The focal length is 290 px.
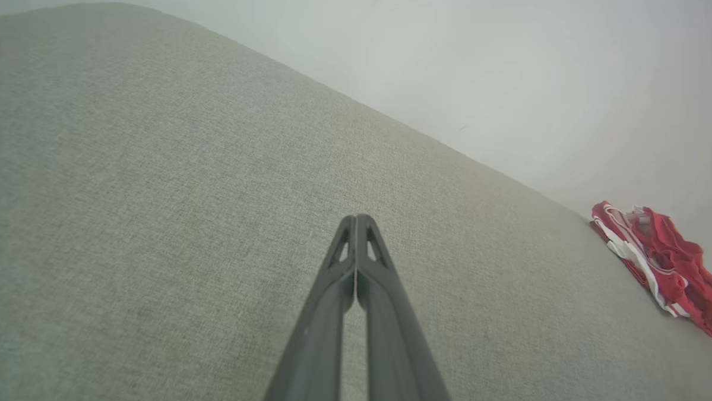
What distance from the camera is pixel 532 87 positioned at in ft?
1.902

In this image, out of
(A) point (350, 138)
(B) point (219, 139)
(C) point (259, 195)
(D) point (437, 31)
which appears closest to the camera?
(C) point (259, 195)

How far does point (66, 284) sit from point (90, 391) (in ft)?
0.167

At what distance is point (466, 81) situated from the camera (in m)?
0.582

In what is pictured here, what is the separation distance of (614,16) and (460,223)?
1.806ft

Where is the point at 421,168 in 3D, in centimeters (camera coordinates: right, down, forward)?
(7.8, -3.8, 33.7)

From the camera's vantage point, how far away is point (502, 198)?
38.9 cm

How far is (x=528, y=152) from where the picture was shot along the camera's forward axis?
65.7 centimetres

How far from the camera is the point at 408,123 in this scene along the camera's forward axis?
63.6cm

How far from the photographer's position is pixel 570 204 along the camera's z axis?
72.6 centimetres

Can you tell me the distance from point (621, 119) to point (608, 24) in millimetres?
205

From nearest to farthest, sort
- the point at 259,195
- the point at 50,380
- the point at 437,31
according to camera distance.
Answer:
the point at 50,380 → the point at 259,195 → the point at 437,31

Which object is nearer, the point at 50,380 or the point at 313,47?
the point at 50,380

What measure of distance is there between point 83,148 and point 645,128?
3.033ft

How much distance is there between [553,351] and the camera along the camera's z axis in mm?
223

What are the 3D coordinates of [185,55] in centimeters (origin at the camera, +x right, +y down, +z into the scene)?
(-18.0, -15.5, 30.3)

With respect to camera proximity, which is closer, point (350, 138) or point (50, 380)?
point (50, 380)

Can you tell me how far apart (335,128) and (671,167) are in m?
0.843

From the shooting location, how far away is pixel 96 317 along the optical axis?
4.75 inches

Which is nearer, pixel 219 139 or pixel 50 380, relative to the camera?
pixel 50 380

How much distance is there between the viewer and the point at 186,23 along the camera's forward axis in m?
0.394

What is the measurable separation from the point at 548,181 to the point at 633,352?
1.663 ft

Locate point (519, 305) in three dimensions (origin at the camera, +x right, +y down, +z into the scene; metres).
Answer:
(0.144, 0.091, 0.243)
